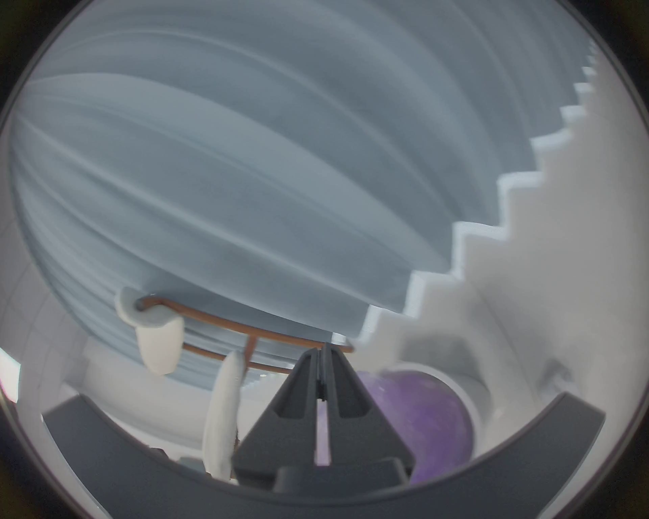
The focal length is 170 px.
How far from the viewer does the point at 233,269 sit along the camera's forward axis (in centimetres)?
42.0

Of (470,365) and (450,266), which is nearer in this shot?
(470,365)

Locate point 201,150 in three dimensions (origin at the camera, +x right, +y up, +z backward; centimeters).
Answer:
(-22.9, 20.2, -24.9)

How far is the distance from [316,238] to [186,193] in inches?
10.49

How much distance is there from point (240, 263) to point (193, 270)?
123 mm

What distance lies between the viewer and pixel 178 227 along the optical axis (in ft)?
1.132

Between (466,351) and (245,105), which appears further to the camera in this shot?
(466,351)

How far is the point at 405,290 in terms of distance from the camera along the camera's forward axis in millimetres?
492

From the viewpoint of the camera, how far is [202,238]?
14.84 inches

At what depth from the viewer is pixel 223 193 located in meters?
0.280

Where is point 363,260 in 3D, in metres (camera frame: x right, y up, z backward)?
(0.096, -0.001, -0.420)

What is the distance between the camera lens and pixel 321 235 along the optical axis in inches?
14.68

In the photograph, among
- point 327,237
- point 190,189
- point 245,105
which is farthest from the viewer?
point 327,237

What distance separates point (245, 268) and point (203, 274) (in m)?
0.110

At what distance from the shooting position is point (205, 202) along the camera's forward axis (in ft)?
0.871

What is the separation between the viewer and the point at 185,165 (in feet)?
0.790

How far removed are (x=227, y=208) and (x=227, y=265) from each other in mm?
183

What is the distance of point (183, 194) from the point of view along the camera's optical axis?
0.805 feet

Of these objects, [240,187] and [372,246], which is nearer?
[240,187]

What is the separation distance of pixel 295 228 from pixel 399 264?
0.313 metres

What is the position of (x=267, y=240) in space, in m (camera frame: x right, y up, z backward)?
(-0.108, 0.037, -0.321)

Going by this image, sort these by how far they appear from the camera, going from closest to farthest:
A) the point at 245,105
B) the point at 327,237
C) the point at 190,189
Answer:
1. the point at 245,105
2. the point at 190,189
3. the point at 327,237

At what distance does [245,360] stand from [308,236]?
0.395 m
